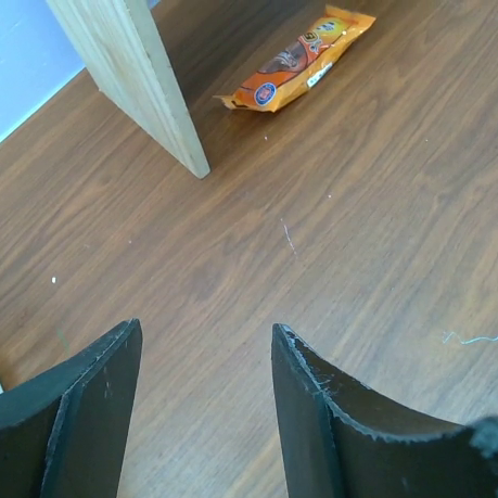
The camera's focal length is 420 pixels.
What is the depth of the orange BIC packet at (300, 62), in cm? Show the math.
Physical size ~ 4.7 cm
Endpoints: (288, 48), (316, 82)
Apparent size = sqrt((316 - 288)**2 + (82 - 48)**2) = 44 px
Depth = focal length * physical size / apparent size = 420 * 4.7 / 44 = 44.9 cm
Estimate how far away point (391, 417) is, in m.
0.072
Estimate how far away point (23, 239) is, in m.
0.459
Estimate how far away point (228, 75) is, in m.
0.494
